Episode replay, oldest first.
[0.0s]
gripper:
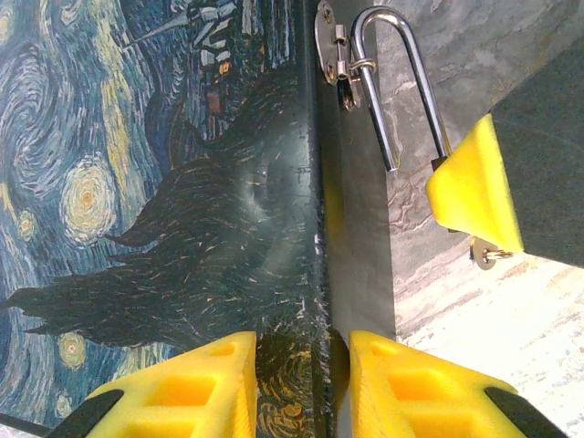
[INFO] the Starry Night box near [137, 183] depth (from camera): 11.6 cm
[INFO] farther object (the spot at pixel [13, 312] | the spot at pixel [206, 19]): the spot at pixel [13, 312]
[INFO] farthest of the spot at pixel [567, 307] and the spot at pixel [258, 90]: the spot at pixel [567, 307]
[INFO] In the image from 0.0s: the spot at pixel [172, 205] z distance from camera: 10.8 cm
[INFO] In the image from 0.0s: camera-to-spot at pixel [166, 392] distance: 6.9 cm
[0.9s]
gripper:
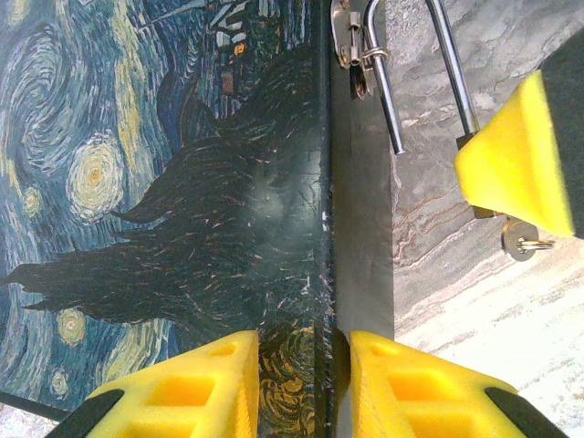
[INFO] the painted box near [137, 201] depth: 11.7 cm
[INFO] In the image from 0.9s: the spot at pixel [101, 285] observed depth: 12.3 cm
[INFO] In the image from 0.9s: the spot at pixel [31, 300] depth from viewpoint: 14.1 cm
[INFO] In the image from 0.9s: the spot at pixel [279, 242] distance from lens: 9.1 cm
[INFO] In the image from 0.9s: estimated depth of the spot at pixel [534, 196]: 7.8 cm
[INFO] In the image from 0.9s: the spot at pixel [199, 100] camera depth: 10.7 cm
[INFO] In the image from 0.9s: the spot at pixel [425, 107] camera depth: 16.1 cm
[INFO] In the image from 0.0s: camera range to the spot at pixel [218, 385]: 6.6 cm
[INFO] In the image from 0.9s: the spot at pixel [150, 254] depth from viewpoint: 11.3 cm
